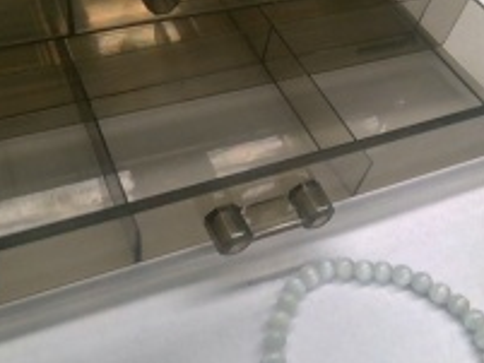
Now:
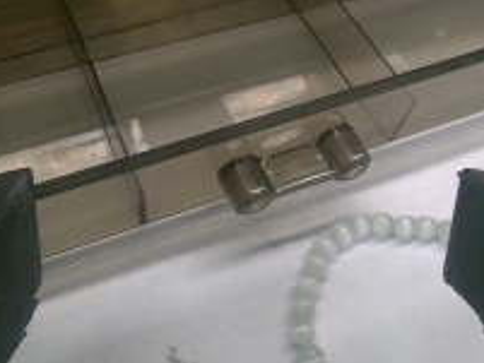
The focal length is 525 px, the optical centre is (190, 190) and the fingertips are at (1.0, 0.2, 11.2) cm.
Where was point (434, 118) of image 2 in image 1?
[390, 177]
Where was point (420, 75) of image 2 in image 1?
[376, 141]
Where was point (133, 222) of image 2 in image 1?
[129, 260]
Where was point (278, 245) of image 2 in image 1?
[255, 283]
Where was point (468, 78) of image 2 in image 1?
[418, 144]
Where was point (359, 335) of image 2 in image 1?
[324, 362]
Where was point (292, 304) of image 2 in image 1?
[266, 334]
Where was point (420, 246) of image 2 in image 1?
[377, 287]
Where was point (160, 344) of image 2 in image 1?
out of view
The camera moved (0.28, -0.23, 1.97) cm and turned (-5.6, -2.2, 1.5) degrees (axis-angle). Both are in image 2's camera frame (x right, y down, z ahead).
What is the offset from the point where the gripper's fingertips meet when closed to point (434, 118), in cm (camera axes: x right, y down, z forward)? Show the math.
In image 1: (390, 177)
Lens distortion: small
Without the rotation = (390, 177) rotated by (5.6, 2.2, -1.5) degrees = (414, 119)
Shift in x = 414 − 434 = -20 px
Pixels from centre = 414 − 190 = 224 px
Depth = (focal length × move right − pixels from centre × move ahead) / shift = (525 × 0.28 − 224 × 1.97) / (-20) = (147 − 441.28) / (-20) = -294.28 / (-20) = 14.7 cm
Right of the camera = (x − centre x) × depth / focal length = (434 − 190) × 14.7 / 525 = 6.8 cm
Down from the camera = (y − centre y) × depth / focal length = (118 − 190) × 14.7 / 525 = -2.0 cm
Offset = (right, down, depth) − fingertips = (6.8, -2.0, 14.7) − (1.0, 0.2, 11.2) = (5.8, -2.2, 3.5) cm
Between the fingers? no
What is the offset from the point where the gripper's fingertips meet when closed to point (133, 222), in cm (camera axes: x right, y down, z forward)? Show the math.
In image 1: (129, 260)
Lens distortion: small
Without the rotation = (129, 260) rotated by (5.6, 2.2, -1.5) degrees = (151, 209)
Shift in x = 151 − 133 = 18 px
Pixels from centre = 151 − 190 = -39 px
Depth = (focal length × move right − pixels from centre × move ahead) / shift = (525 × 0.28 − (-39) × 1.97) / 18 = (147 − (-76.83)) / 18 = 223.83 / 18 = 12.4 cm
Right of the camera = (x − centre x) × depth / focal length = (133 − 190) × 12.4 / 525 = -1.3 cm
Down from the camera = (y − centre y) × depth / focal length = (222 − 190) × 12.4 / 525 = 0.8 cm
Offset = (right, down, depth) − fingertips = (-1.3, 0.8, 12.4) − (1.0, 0.2, 11.2) = (-2.3, 0.6, 1.2) cm
Between the fingers? maybe
